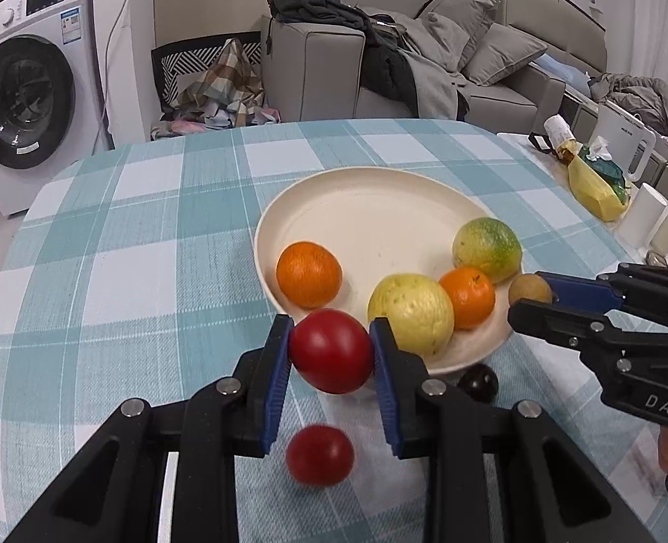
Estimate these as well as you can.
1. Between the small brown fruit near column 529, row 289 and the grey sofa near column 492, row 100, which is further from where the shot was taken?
It would be the grey sofa.
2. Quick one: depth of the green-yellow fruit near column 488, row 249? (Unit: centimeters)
Depth: 19.8 cm.
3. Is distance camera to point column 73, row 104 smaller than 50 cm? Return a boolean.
false
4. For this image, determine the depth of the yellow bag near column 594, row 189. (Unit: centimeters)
47.3 cm from the camera.
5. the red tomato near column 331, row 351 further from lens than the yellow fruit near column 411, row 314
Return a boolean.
false
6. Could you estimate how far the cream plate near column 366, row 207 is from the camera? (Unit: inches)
10.7 in.
